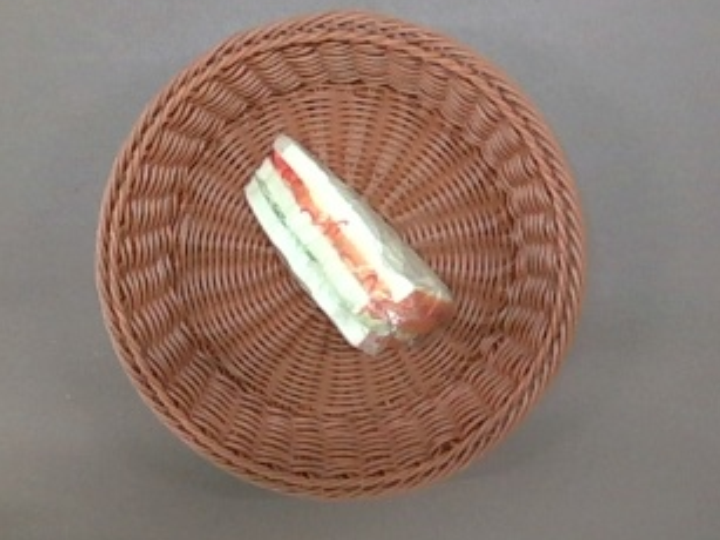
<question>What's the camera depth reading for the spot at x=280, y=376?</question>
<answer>About 59.9 centimetres.</answer>
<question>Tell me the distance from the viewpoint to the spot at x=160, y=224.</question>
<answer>About 57.6 centimetres.</answer>
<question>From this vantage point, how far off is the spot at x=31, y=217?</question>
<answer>About 60.0 centimetres.</answer>
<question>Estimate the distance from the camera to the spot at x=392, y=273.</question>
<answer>About 47.7 centimetres.</answer>
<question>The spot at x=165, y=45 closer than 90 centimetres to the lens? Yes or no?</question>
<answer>Yes.</answer>
